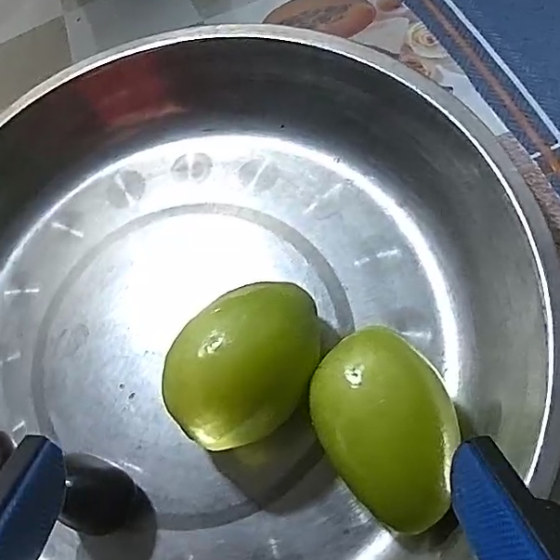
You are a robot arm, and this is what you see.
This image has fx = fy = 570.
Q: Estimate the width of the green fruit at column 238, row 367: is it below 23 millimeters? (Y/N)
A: N
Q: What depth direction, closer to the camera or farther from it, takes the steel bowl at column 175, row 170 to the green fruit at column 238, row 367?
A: closer
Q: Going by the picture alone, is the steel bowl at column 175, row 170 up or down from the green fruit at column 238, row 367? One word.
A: up
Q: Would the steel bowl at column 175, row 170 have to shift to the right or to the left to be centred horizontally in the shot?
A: right
